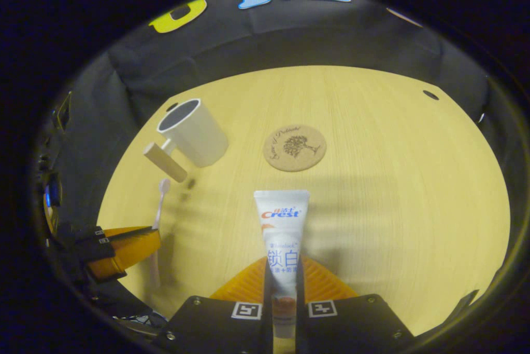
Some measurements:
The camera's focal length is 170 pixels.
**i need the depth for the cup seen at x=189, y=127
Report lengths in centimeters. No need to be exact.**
Depth: 17 cm.

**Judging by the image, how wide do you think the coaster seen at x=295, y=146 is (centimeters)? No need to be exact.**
That'd be about 9 cm.

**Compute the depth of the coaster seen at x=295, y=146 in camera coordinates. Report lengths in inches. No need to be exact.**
Approximately 9 in.

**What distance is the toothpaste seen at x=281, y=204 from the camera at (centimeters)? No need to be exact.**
Maybe 13 cm.

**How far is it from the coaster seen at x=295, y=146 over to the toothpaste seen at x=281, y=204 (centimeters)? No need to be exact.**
Best guess: 12 cm.

